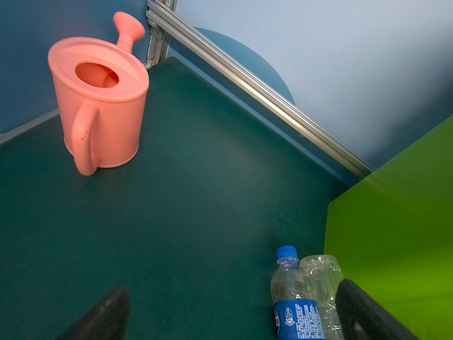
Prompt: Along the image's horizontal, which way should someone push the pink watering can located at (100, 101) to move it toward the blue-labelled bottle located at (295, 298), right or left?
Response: right

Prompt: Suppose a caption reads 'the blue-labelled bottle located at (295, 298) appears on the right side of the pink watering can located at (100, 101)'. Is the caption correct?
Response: yes

